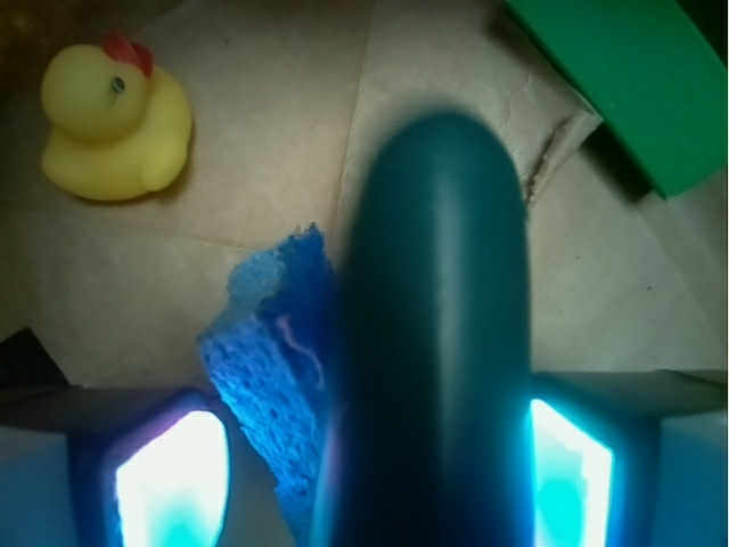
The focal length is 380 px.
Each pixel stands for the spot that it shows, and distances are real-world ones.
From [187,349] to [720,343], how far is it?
173 millimetres

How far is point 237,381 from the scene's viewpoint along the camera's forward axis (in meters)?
0.076

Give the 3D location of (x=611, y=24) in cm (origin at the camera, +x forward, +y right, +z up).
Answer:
(9.5, 7.4, 7.1)

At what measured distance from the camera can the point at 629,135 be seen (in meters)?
0.101

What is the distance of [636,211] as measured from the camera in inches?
4.56

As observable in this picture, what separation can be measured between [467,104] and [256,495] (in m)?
0.134

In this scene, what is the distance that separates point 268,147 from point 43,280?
0.080 metres

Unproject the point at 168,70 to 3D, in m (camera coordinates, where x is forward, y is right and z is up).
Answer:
(0.114, -0.057, 0.066)

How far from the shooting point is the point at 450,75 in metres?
0.116

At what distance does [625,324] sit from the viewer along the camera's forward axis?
113mm

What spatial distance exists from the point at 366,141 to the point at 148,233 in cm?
7.1

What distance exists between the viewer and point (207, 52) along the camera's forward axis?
0.115 m

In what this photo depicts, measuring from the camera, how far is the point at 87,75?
0.085 meters

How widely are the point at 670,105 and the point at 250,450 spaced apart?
0.154m

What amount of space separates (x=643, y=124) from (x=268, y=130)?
0.109 m

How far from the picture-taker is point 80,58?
0.085 m

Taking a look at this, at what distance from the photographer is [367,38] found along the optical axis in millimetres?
117

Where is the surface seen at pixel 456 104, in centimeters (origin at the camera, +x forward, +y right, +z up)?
(11.6, 3.4, 5.5)
